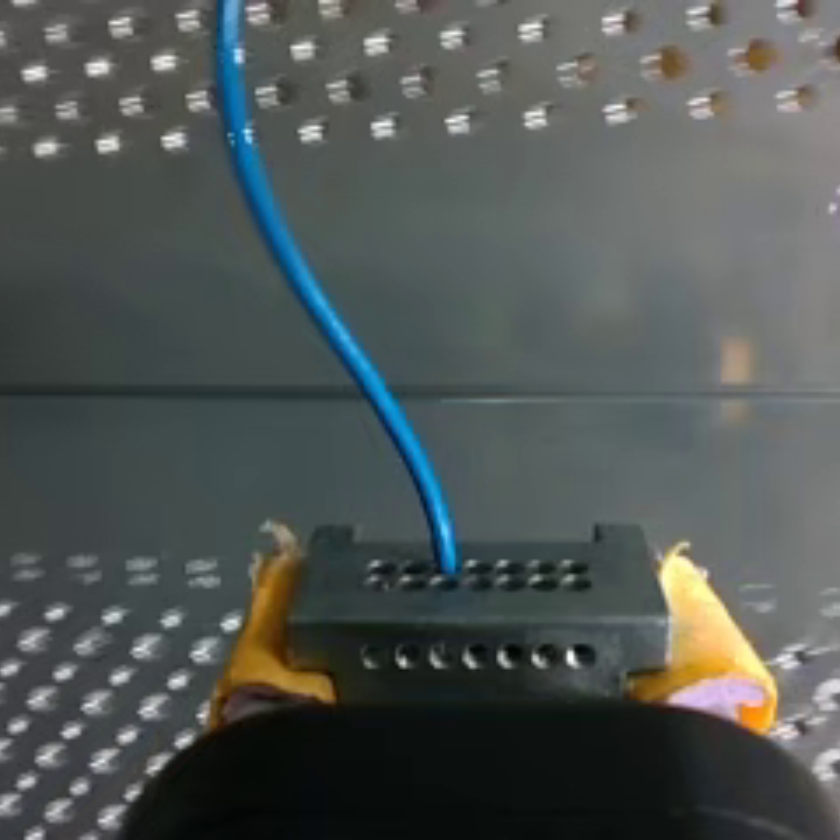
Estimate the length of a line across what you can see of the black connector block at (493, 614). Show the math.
Physical size ≈ 4.0 cm
Edge pixels: (292, 614), (666, 614)
Size in the image = 666 - 292 = 374 px
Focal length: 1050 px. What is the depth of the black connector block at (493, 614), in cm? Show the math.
Distance = focal length × physical size / size in the image = 1050 × 4.0 / 374 = 11.2 cm
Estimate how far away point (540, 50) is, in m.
0.258
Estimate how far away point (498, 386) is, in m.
0.280
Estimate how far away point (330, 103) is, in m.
0.274
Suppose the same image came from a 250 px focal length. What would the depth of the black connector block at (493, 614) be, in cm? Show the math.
Distance = focal length × physical size / size in the image = 250 × 4.0 / 374 = 2.7 cm
